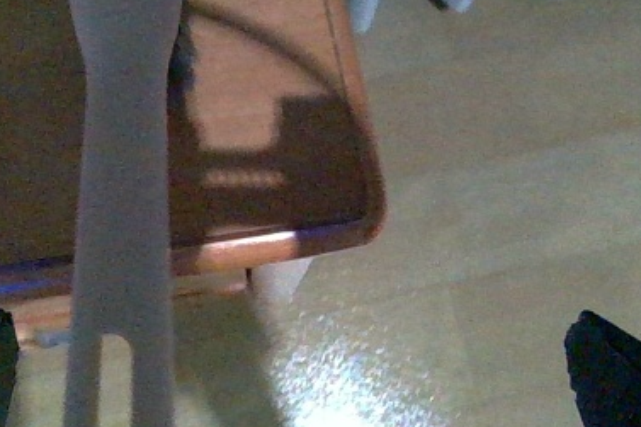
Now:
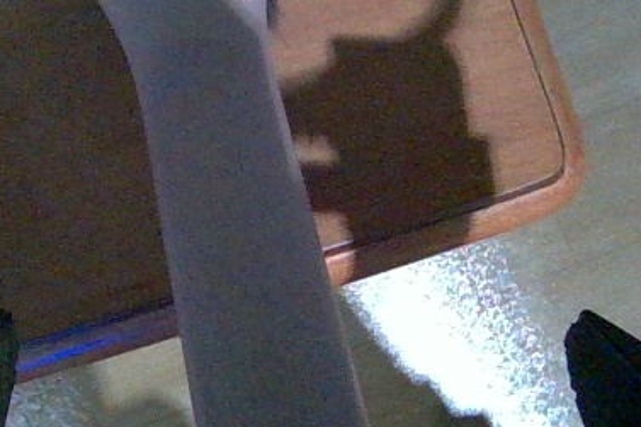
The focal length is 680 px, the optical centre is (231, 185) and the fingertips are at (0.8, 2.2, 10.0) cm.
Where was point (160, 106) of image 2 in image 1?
[95, 90]
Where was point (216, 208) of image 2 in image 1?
[107, 157]
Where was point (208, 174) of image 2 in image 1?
[112, 134]
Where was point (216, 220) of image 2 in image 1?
[105, 162]
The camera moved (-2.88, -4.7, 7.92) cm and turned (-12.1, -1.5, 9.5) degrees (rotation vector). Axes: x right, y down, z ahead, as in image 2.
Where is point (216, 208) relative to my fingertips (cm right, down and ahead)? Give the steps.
Match in image 1: (107, 157)
Lens distortion: small
Without the rotation = (107, 157) rotated by (12.1, 1.5, -9.5) degrees = (107, 31)
Parallax in y = 31 − 208 = -177 px
Pixels from centre = 31 − 185 = -154 px
Depth = (focal length × move down − pixels from centre × move ahead) ÷ parallax = (680 × (-4.7) − (-154) × 7.92) ÷ (-177) = (-3196 − (-1219.68)) ÷ (-177) = -1976.32 ÷ (-177) = 11.2 cm
Right of the camera = (x − centre x) × depth ÷ focal length = (216 − 231) × 11.2 ÷ 680 = -0.2 cm
Down from the camera = (y − centre y) × depth ÷ focal length = (208 − 185) × 11.2 ÷ 680 = 0.4 cm
Offset = (right, down, depth) − fingertips = (-0.2, 0.4, 11.2) − (0.8, 2.2, 10.0) = (-1.0, -1.8, 1.2) cm
Is that point where the fingertips would close? no
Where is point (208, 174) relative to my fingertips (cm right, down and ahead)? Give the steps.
Match in image 1: (112, 134)
Lens distortion: small
Without the rotation = (112, 134) rotated by (12.1, 1.5, -9.5) degrees = (107, 6)
Parallax in y = 6 − 174 = -168 px
Pixels from centre = 6 − 185 = -179 px
Depth = (focal length × move down − pixels from centre × move ahead) ÷ parallax = (680 × (-4.7) − (-179) × 7.92) ÷ (-168) = (-3196 − (-1417.68)) ÷ (-168) = -1778.32 ÷ (-168) = 10.6 cm
Right of the camera = (x − centre x) × depth ÷ focal length = (208 − 231) × 10.6 ÷ 680 = -0.4 cm
Down from the camera = (y − centre y) × depth ÷ focal length = (174 − 185) × 10.6 ÷ 680 = -0.2 cm
Offset = (right, down, depth) − fingertips = (-0.4, -0.2, 10.6) − (0.8, 2.2, 10.0) = (-1.2, -2.4, 0.6) cm
Is that point where the fingertips would close? no
